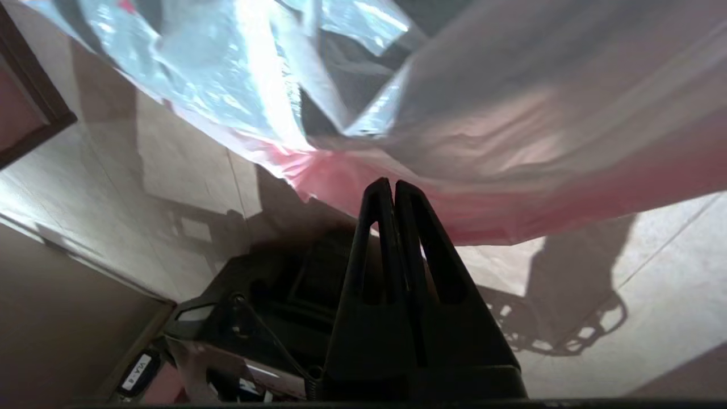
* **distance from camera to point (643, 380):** 66.8 centimetres
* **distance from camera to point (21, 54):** 53.9 centimetres
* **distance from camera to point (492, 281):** 59.8 centimetres
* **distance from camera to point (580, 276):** 52.9 centimetres
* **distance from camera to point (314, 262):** 54.0 centimetres
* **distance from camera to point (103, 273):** 111.5 centimetres
